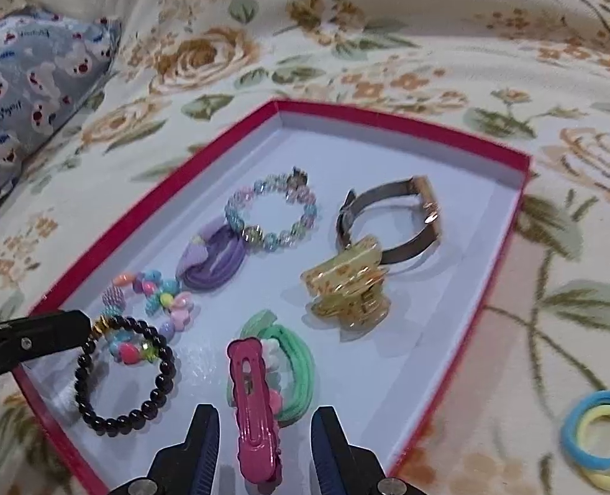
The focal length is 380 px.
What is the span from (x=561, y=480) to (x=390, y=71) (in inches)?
15.53

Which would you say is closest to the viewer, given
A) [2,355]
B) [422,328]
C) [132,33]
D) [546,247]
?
[2,355]

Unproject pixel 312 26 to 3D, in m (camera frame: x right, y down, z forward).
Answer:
(0.019, -0.305, 0.462)

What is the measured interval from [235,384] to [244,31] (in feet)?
1.66

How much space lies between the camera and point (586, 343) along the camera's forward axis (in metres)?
0.14

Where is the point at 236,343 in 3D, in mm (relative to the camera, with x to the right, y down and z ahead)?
(-28, 39, 151)

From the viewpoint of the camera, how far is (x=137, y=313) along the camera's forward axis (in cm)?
20.3

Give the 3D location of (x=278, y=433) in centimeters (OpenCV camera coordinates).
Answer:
(-0.9, 7.1, 13.5)

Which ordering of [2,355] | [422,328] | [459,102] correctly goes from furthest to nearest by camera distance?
[459,102] > [422,328] > [2,355]

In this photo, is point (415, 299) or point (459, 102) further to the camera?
point (459, 102)

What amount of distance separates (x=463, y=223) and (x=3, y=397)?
0.33m

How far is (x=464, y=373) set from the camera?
150 millimetres

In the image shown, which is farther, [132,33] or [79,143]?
[132,33]

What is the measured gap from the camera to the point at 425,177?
0.21 meters

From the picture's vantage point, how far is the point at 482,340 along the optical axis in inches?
6.28

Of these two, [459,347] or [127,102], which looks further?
[127,102]

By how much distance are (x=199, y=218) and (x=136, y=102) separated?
386 mm

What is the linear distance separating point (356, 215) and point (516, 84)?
10.16 inches

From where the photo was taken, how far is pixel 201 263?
0.694 feet

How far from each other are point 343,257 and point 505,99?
262 mm

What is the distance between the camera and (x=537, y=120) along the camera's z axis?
274 mm

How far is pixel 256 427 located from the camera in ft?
0.43

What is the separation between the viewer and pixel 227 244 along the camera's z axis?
22.2 centimetres
